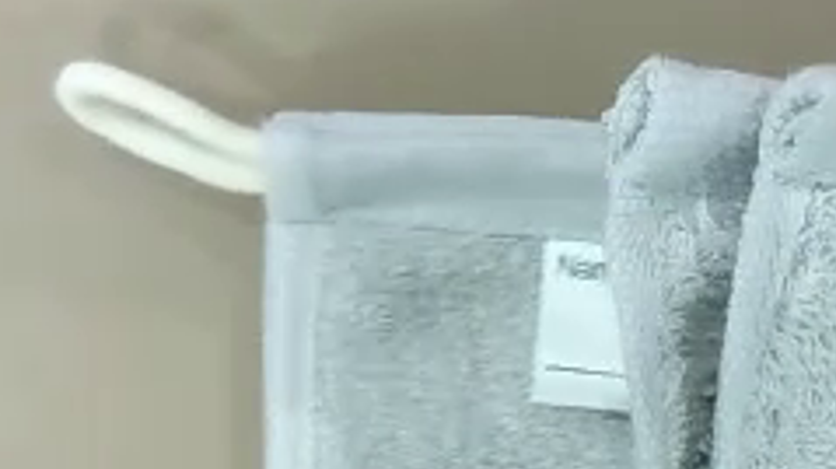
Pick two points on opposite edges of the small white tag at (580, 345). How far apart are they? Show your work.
True span ~ 2.5 cm
Endpoints: (580, 243), (580, 407)
Span in the image = 407 - 243 = 164 px
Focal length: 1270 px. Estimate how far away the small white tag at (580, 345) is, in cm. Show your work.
Distance = focal length * true span / span in the image = 1270 * 2.5 / 164 = 19.4 cm
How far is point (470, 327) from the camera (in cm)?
19.1
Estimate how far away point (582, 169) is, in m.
0.186
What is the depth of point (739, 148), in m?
0.166
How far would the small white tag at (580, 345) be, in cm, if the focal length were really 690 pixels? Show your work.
Distance = focal length * true span / span in the image = 690 * 2.5 / 164 = 10.5 cm
